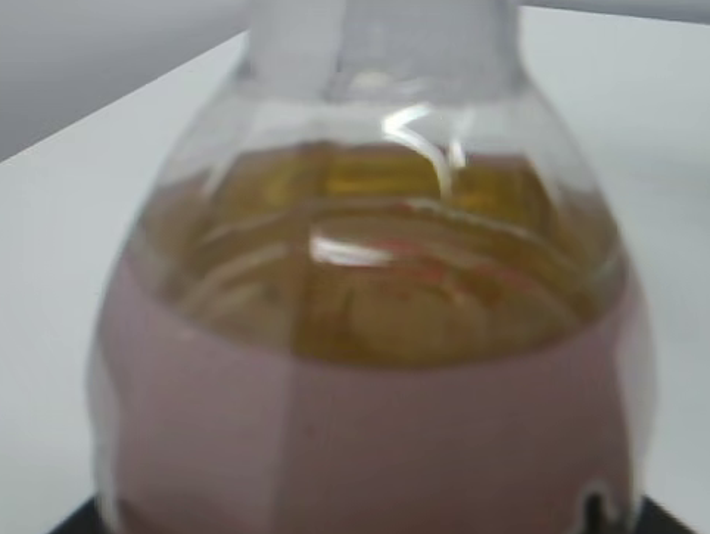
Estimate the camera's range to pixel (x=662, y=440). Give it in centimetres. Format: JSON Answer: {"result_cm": 26.2}
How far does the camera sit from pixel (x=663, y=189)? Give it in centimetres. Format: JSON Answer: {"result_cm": 38.9}
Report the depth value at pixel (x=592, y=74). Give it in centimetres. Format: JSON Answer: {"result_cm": 50.9}
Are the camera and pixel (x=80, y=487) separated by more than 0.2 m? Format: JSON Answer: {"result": true}
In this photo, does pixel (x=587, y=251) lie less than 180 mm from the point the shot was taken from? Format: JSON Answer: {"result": false}
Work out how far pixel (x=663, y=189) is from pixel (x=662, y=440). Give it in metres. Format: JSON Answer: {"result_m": 0.172}
